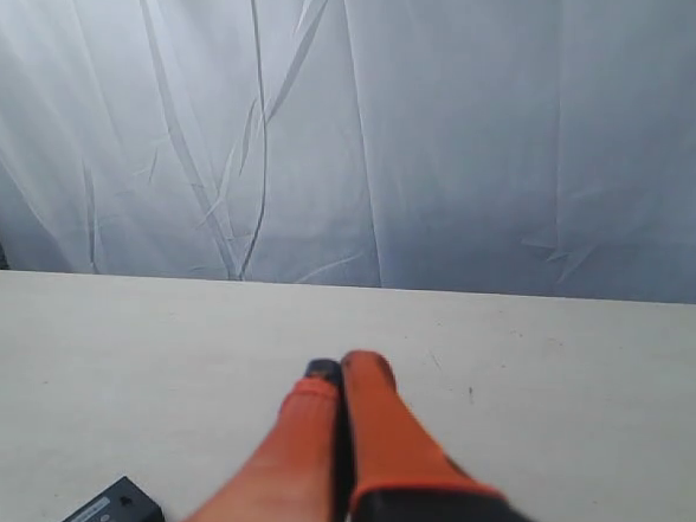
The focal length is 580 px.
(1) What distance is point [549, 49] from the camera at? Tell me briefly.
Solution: Roughly 653mm from the viewpoint.
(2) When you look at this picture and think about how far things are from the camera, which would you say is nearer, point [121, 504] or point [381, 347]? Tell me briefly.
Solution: That's point [121, 504].
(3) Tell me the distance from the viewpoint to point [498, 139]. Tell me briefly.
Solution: 722mm or so.
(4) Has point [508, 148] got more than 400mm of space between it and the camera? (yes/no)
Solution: Yes
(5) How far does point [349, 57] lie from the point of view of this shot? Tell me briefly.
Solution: Roughly 727mm.
